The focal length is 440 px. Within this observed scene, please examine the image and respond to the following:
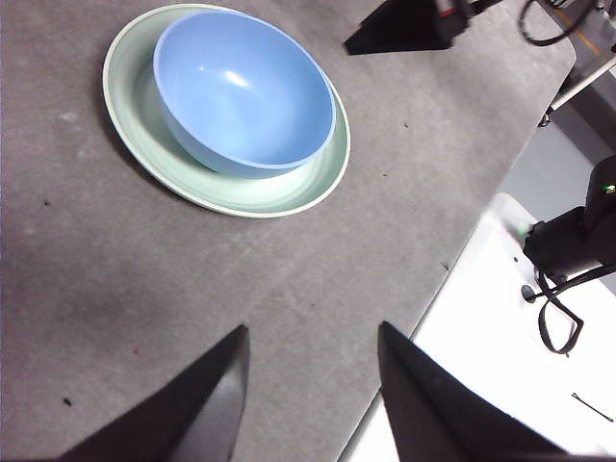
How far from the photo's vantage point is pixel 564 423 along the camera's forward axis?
40.9 cm

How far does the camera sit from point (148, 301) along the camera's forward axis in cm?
28.3

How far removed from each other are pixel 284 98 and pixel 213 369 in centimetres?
32.7

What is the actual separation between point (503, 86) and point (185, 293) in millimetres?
525

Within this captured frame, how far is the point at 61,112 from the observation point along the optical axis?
12.06 inches

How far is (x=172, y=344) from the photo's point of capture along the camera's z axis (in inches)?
11.04

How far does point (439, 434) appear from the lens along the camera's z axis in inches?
3.01

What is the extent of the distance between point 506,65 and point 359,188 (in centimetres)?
37.8

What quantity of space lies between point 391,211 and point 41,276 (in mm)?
285

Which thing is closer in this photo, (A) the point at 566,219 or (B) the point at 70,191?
(B) the point at 70,191

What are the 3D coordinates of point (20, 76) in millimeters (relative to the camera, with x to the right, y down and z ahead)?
(-204, -107, 303)

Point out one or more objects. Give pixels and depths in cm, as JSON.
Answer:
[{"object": "bowl", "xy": [242, 91], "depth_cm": 38.5}]

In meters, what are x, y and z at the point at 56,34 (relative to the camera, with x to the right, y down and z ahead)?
(-0.194, -0.148, 0.328)

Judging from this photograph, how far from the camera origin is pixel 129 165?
31.4 cm

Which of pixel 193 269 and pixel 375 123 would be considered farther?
pixel 375 123

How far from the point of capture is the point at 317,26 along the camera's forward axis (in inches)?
18.64

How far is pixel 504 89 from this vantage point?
23.73 inches

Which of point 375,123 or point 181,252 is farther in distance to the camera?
point 375,123
